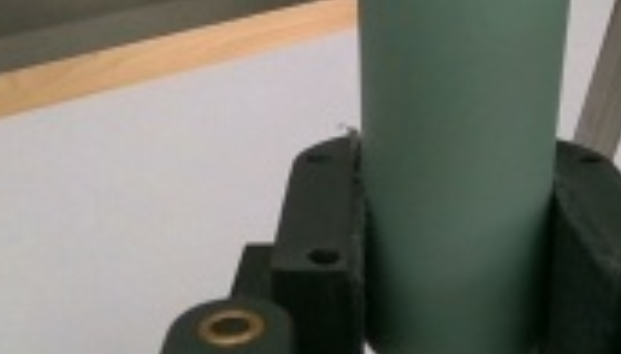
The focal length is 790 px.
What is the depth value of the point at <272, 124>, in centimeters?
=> ~47 centimeters.
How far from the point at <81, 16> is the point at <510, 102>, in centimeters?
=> ~175 centimeters.
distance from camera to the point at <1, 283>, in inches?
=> ~15 inches.
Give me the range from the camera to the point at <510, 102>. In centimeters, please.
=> ~8 centimeters.
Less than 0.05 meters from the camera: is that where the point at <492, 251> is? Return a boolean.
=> False
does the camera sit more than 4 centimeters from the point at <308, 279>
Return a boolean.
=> True
